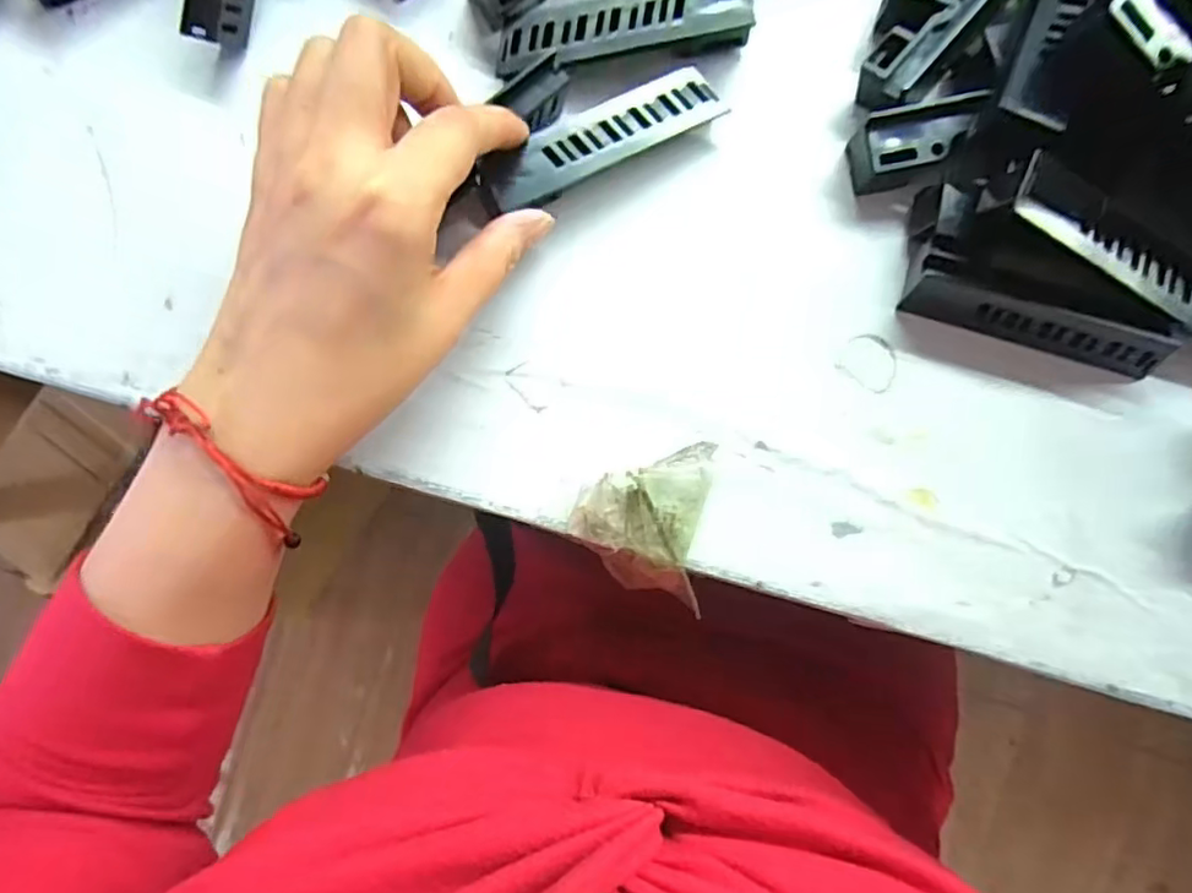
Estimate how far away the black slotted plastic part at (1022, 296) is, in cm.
25.6
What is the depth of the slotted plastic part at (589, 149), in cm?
26.7
